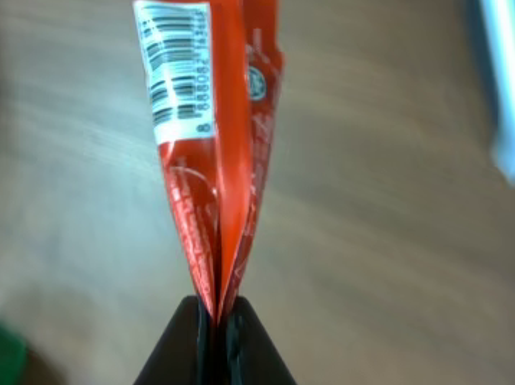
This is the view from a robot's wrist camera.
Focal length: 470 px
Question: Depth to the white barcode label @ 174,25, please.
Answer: 9.6 centimetres

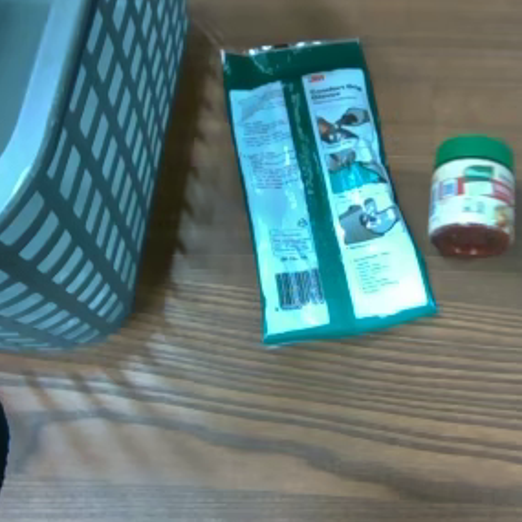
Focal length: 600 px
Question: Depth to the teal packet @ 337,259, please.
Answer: 48.4 centimetres

